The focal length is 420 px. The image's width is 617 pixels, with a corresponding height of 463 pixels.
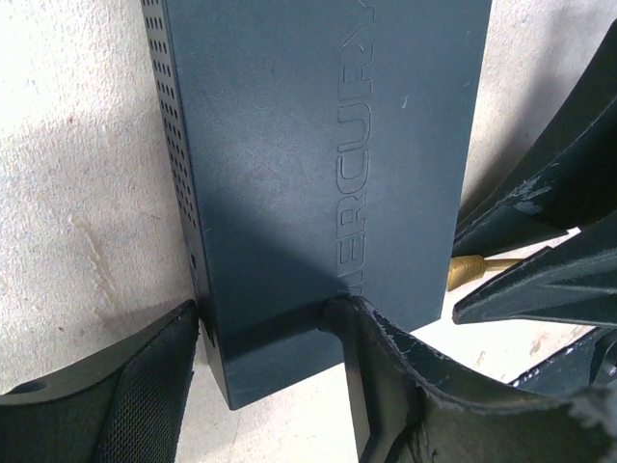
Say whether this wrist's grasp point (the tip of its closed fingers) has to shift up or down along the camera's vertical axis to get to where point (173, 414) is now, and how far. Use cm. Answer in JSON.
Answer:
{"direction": "down", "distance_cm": 2.3}

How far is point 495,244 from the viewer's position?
0.20m

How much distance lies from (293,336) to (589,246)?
0.11 metres

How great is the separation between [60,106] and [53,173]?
0.02 metres

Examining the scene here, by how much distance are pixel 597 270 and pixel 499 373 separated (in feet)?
0.58

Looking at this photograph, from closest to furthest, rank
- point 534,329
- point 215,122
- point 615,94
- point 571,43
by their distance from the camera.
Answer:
point 215,122
point 615,94
point 571,43
point 534,329

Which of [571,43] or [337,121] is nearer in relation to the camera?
[337,121]

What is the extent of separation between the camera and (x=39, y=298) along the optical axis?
0.12 m

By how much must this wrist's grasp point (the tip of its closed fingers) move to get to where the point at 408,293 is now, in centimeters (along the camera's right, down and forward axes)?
(5.2, -0.1, 1.9)

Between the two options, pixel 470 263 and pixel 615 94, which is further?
pixel 470 263

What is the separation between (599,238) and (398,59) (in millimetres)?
97

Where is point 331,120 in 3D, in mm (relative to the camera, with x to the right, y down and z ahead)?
(6, -31, 118)

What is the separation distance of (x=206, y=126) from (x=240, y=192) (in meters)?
0.02

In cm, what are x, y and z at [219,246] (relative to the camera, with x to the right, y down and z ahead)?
(-2.5, 0.4, 11.6)

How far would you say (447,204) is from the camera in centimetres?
15.7

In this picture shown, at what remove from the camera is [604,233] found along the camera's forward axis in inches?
5.77

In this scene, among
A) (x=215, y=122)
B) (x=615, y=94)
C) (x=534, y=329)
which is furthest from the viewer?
(x=534, y=329)

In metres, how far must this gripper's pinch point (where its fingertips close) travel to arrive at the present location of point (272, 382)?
0.03

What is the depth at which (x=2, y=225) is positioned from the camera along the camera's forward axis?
0.11 metres

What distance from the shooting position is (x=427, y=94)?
0.13m

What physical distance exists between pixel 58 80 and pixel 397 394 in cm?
10.8

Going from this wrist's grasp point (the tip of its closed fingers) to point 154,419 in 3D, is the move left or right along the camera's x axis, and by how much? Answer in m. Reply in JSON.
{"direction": "left", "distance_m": 0.022}

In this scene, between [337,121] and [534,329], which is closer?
[337,121]

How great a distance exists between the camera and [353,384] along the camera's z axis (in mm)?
125

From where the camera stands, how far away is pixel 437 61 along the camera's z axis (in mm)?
128

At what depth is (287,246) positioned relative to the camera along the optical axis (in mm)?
128

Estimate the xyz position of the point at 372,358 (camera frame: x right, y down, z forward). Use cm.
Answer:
(1.6, 3.1, 10.2)
